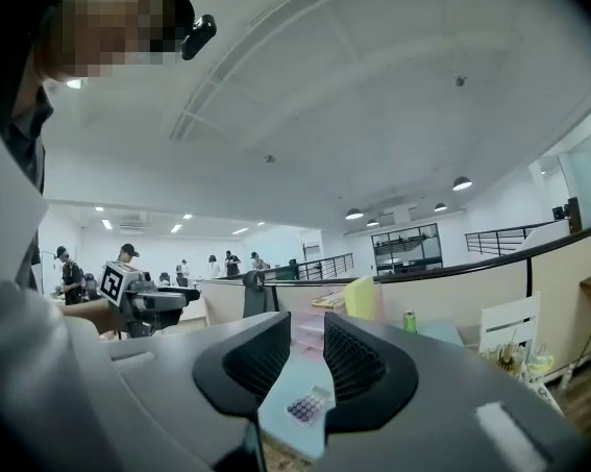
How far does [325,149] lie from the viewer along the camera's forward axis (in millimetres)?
3374

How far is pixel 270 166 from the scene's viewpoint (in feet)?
12.124

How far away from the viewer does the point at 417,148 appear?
3.079 meters

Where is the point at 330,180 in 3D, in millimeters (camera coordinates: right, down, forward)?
(1122, -1783, 4800)

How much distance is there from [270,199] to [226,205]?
114.7 cm

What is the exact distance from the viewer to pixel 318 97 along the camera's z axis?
1.997 meters

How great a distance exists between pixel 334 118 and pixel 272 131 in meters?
1.189

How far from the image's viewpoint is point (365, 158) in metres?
3.704

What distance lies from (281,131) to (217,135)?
4.037ft

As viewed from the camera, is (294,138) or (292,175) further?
(292,175)

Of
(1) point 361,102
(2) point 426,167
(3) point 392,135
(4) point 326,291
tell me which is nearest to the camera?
(4) point 326,291

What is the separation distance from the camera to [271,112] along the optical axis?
7.339 ft

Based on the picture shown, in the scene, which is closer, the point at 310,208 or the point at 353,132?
the point at 353,132

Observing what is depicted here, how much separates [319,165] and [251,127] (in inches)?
80.62

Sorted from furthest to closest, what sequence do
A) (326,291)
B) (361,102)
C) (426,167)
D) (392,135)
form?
(426,167) > (392,135) > (361,102) > (326,291)

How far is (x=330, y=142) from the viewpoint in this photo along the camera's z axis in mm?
3145

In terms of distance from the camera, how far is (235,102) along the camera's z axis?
6.398 feet

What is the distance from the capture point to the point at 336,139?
9.985ft

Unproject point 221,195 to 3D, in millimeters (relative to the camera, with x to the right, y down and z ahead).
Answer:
(-1484, -808, 2967)

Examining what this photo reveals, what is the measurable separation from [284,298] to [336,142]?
3369 mm

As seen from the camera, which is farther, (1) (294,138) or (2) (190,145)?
(1) (294,138)

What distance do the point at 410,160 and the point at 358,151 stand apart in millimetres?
1780

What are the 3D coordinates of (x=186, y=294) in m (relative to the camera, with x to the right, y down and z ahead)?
(-0.220, 0.115, 0.273)
